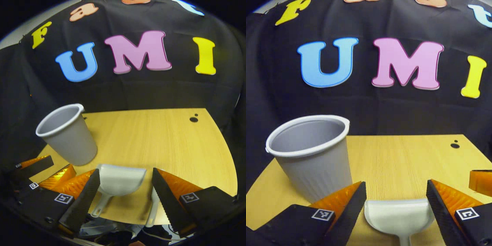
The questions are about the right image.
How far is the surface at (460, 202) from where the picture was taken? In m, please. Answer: 0.072 metres
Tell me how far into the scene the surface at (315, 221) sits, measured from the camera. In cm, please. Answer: 6.0 centimetres
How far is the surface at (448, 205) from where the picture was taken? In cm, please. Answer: 7.3 centimetres
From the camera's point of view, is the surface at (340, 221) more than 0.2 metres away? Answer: No
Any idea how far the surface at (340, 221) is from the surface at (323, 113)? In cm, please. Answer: 58.4 centimetres
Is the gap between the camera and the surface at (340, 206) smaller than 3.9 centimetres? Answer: No
